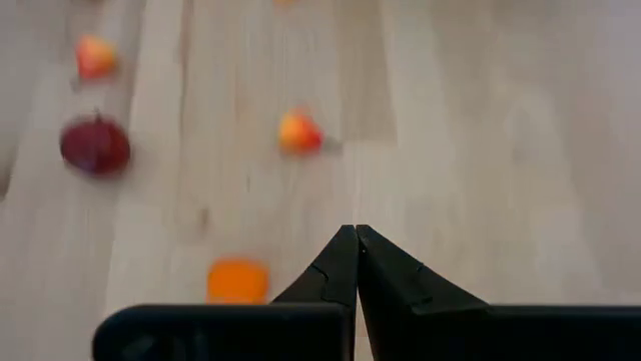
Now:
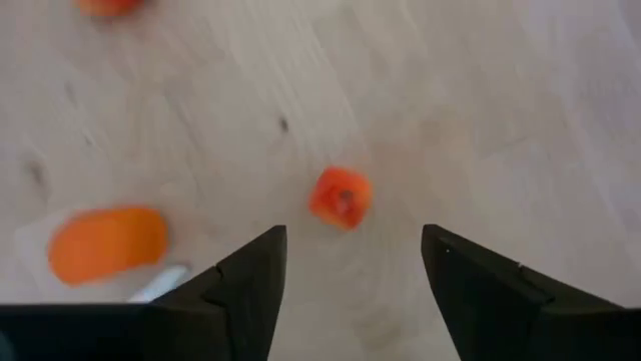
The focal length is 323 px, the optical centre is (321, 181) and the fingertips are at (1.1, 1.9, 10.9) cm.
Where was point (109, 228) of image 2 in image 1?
[241, 274]
